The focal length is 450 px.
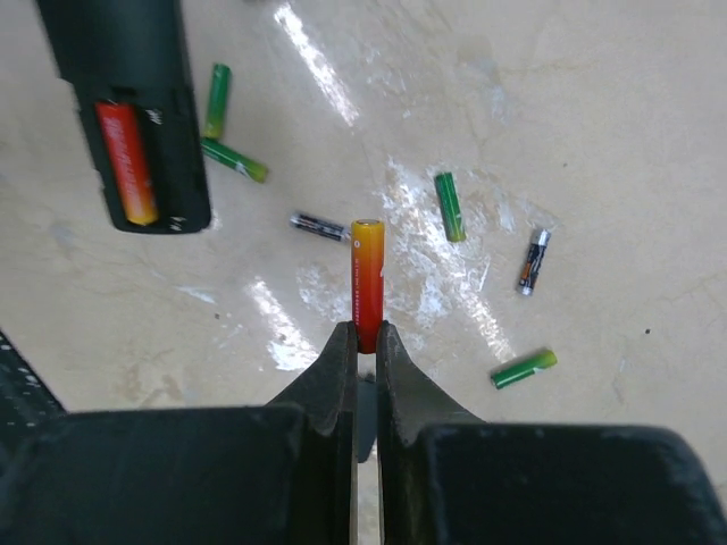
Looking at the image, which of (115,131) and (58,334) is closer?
(115,131)

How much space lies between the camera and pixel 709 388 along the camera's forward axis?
11.98 inches

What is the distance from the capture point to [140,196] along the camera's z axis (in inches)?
6.14

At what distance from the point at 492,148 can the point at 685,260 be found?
0.150 meters

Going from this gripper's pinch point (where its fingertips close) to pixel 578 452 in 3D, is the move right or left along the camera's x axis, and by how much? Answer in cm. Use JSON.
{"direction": "right", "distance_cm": 1.6}

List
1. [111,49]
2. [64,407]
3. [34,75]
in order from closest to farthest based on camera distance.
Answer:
[111,49], [34,75], [64,407]

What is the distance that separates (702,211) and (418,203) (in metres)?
0.188

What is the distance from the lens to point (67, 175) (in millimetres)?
275

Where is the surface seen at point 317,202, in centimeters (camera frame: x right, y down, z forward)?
(-3.5, -4.8, 28.2)

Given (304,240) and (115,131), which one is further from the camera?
(304,240)

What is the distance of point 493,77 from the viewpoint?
27.7 centimetres

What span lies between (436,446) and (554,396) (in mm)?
300

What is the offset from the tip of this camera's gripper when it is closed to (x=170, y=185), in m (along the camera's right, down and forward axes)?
(-0.070, -0.051, 0.008)

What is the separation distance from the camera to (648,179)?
28.7 cm

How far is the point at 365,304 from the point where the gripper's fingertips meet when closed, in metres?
0.017

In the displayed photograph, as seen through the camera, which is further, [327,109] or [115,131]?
[327,109]

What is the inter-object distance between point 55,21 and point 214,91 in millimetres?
147

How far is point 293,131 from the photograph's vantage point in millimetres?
277

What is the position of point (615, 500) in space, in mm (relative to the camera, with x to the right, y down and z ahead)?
(17, 15, 30)

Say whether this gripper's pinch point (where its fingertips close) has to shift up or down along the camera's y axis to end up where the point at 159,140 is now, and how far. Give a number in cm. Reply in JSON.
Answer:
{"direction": "up", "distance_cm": 6.4}

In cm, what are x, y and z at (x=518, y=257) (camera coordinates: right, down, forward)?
(9.5, -1.4, 29.0)

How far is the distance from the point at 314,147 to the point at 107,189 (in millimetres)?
144

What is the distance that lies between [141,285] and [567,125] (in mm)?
290

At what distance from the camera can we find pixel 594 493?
3.1 cm

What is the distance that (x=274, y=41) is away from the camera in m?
0.270

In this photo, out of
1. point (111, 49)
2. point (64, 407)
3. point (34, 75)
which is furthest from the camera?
point (64, 407)

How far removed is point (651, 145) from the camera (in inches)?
11.22
